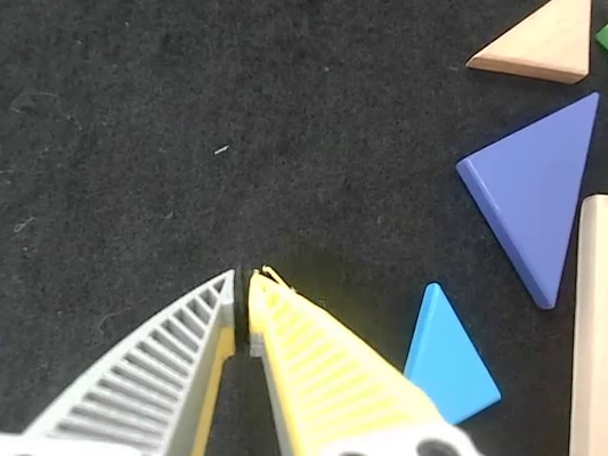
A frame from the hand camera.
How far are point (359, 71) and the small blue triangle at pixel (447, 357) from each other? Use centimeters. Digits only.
8.8
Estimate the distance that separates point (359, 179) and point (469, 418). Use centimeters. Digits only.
7.3
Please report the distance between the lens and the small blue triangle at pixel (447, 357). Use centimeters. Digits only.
14.2
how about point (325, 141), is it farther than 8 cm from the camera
Yes.
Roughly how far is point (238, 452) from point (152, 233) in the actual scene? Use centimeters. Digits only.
6.5
